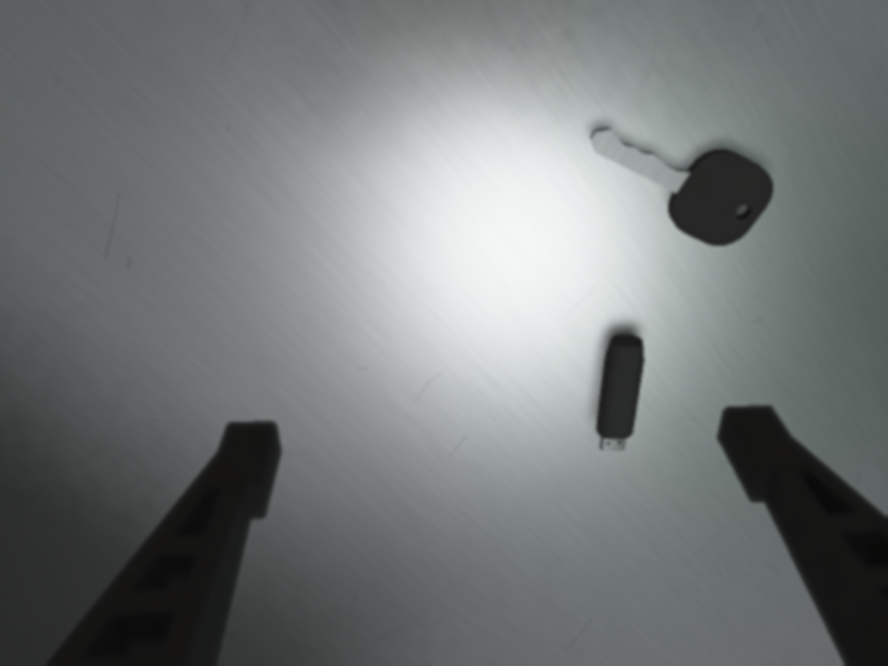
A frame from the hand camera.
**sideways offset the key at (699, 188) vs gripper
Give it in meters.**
I'd say 0.059 m to the right.

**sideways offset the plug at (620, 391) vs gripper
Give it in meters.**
I'd say 0.045 m to the right.

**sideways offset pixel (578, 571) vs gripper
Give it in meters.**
I'd say 0.042 m to the right.

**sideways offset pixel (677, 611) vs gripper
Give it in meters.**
I'd say 0.083 m to the right.

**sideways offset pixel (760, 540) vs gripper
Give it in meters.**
I'd say 0.106 m to the right.

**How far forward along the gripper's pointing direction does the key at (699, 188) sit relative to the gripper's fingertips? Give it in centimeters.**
Roughly 8.4 cm ahead of the tips.

